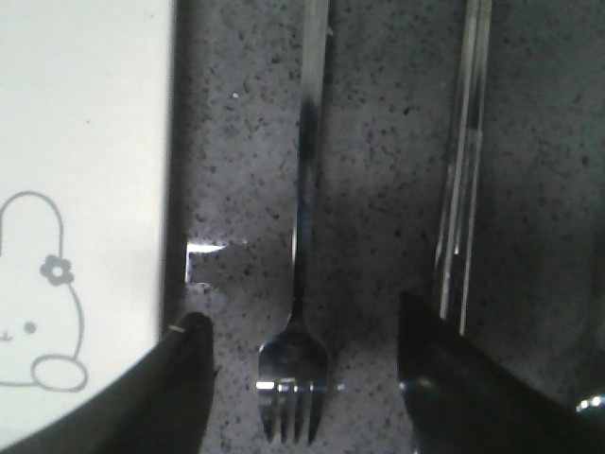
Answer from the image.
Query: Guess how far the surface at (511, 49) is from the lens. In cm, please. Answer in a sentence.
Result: The camera is separated from the surface at (511, 49) by 15.6 centimeters.
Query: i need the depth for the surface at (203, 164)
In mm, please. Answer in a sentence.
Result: Along the camera's viewing axis, the surface at (203, 164) is 163 millimeters out.
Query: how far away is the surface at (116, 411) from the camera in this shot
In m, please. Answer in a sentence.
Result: Looking through the camera, the surface at (116, 411) is about 0.072 meters away.
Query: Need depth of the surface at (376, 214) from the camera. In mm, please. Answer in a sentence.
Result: Along the camera's viewing axis, the surface at (376, 214) is 163 millimeters out.
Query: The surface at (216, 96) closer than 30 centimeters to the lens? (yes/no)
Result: yes
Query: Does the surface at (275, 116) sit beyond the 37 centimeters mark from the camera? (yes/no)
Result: no
